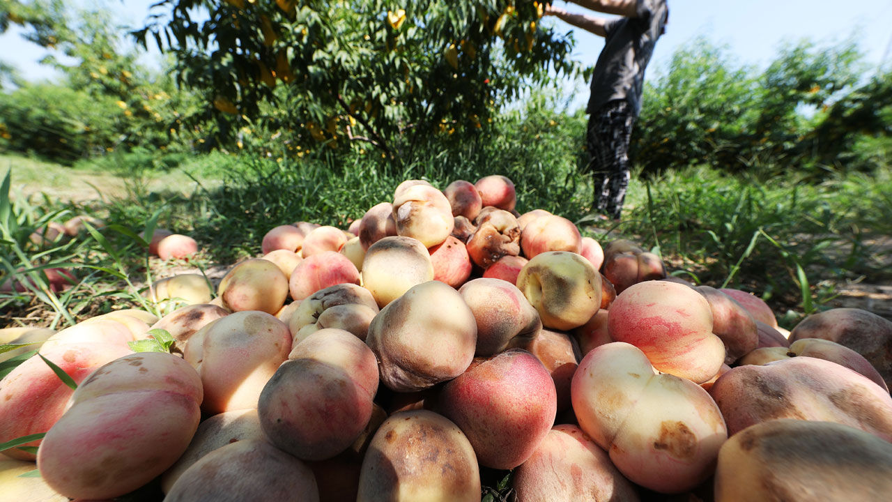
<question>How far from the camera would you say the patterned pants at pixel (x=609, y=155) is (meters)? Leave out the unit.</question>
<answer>2.813</answer>
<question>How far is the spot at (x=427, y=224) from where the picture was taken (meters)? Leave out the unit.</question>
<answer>1.172</answer>
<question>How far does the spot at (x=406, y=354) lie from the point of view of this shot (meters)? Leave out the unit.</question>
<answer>0.788</answer>
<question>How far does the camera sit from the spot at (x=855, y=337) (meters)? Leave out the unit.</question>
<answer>0.983</answer>
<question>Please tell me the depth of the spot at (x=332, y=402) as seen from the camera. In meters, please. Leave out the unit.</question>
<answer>0.708</answer>
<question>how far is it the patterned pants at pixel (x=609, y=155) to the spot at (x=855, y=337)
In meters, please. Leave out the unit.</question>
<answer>2.033</answer>
